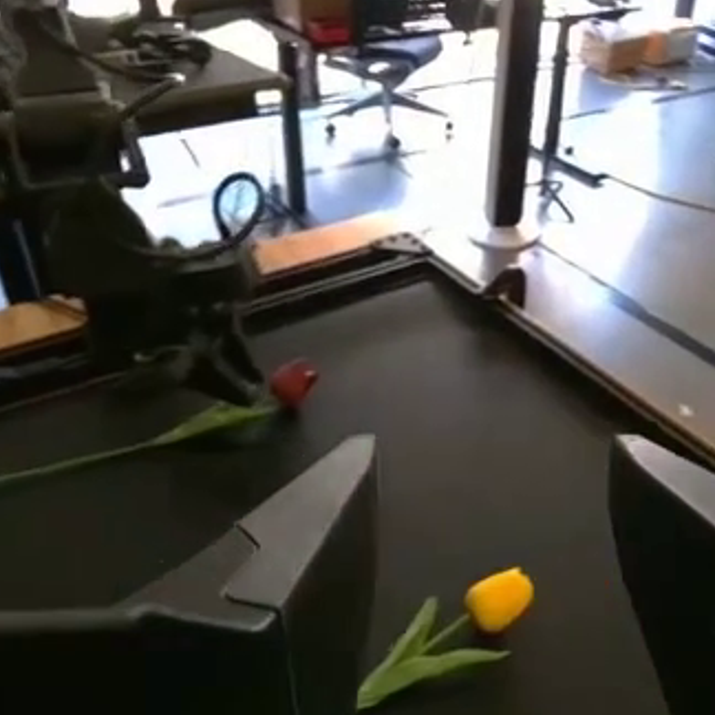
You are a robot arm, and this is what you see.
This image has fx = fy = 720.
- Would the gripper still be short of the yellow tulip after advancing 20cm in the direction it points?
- yes
